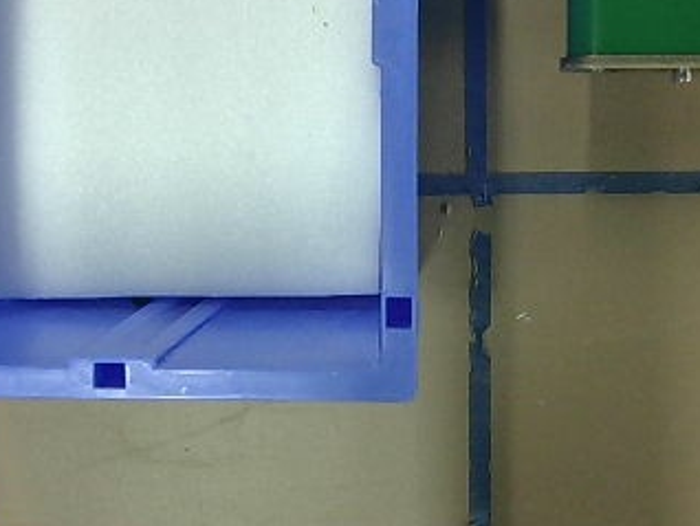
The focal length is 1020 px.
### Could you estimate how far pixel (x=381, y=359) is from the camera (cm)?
32.7 cm

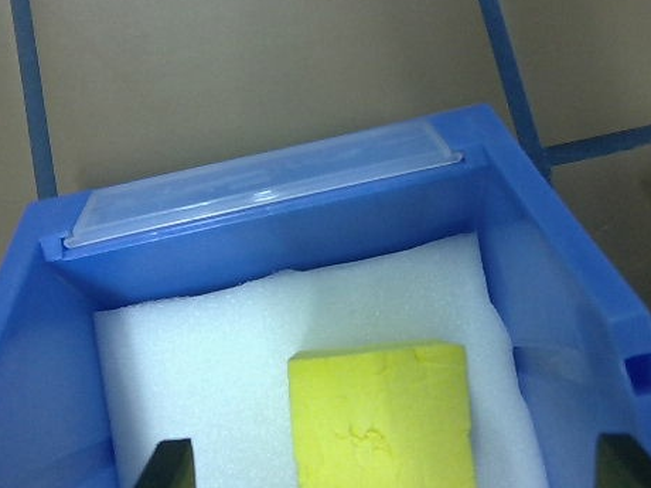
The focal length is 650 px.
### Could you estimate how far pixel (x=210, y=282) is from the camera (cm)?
28.8 cm

